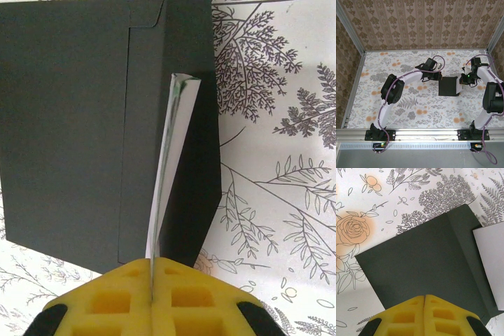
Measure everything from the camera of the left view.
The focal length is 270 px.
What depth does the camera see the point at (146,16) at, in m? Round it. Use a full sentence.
The camera sees the point at (146,16) at a depth of 0.14 m.
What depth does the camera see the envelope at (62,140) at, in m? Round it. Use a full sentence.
The camera sees the envelope at (62,140) at a depth of 0.17 m.
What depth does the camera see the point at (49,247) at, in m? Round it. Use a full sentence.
The camera sees the point at (49,247) at a depth of 0.20 m.
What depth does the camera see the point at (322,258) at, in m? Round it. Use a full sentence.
The camera sees the point at (322,258) at a depth of 0.14 m.
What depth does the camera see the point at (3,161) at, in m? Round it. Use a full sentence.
The camera sees the point at (3,161) at a depth of 0.19 m.
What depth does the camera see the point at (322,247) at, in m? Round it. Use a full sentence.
The camera sees the point at (322,247) at a depth of 0.14 m.
